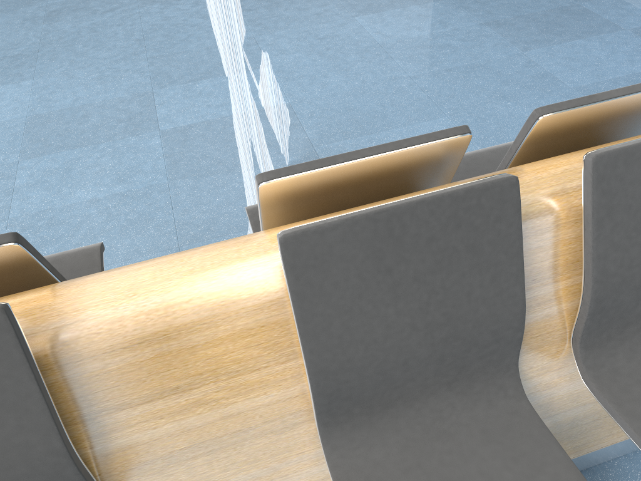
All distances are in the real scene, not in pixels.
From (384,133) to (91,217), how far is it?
4.85ft

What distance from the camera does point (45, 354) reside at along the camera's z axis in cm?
104

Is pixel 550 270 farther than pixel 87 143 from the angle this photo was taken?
No

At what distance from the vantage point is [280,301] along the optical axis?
1124 mm

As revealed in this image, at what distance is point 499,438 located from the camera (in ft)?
4.03

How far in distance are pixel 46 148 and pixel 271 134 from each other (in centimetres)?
122

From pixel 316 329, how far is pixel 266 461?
15.3 inches

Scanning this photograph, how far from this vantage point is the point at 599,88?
3021 mm

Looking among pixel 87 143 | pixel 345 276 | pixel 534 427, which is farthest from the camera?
pixel 87 143

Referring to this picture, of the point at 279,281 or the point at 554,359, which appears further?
the point at 554,359

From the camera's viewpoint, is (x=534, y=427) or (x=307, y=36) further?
(x=307, y=36)

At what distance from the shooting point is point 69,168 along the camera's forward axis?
2827 millimetres

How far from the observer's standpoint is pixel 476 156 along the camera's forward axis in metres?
1.96

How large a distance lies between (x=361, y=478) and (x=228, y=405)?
33 cm

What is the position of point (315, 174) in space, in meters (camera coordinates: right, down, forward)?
(-0.01, -0.14, 1.17)

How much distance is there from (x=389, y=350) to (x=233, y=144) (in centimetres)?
197

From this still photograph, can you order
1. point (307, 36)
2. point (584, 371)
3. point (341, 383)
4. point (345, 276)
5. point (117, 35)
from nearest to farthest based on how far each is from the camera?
point (345, 276) → point (341, 383) → point (584, 371) → point (307, 36) → point (117, 35)

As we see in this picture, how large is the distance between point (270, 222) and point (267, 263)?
0.20 metres

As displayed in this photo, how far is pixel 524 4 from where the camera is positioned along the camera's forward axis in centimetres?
392

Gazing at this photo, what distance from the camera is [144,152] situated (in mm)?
2887

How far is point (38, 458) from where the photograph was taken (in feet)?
3.39

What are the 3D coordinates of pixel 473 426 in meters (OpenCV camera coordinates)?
(0.35, 0.42, 1.26)

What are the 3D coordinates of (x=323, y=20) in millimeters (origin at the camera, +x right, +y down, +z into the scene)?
(20, -1577, 3980)
